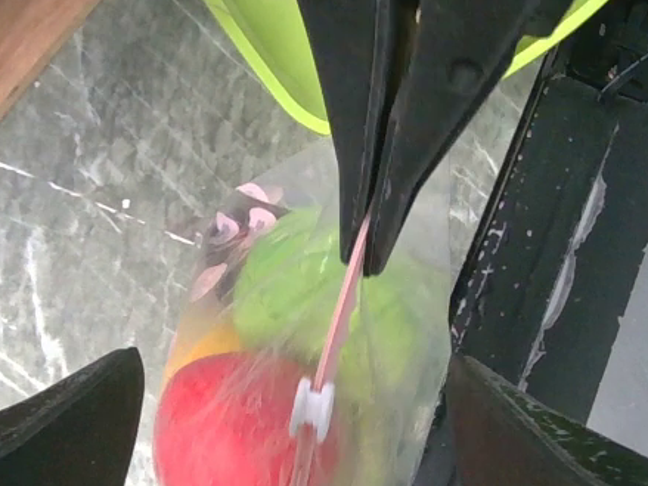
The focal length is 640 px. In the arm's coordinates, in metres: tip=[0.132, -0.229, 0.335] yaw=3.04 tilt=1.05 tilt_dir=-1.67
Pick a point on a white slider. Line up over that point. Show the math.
White slider: at (312, 406)
Going straight down, the gripper lands at: (306, 385)
Offset right in the image ~ 0.005 m
Offset up in the image ~ -0.010 m
Image right, in the arm's axes = (cos(yaw), sin(yaw)) = (cos(3.04), sin(3.04)) = (-0.995, 0.101)
Image up, in the arm's axes = (-sin(yaw), cos(yaw)) = (-0.101, -0.995)
Move = offset right * image right + offset up * image up = 0.005 * (-0.995, 0.101) + (-0.010) * (-0.101, -0.995) = (-0.004, 0.010) m
Goal = tip + move = (0.132, -0.229) + (-0.004, 0.010) = (0.128, -0.219) m
Distance to move = sqrt((-0.004)**2 + 0.010**2) = 0.011 m
Already lined up (within 0.02 m)? 0.011 < 0.02, so yes
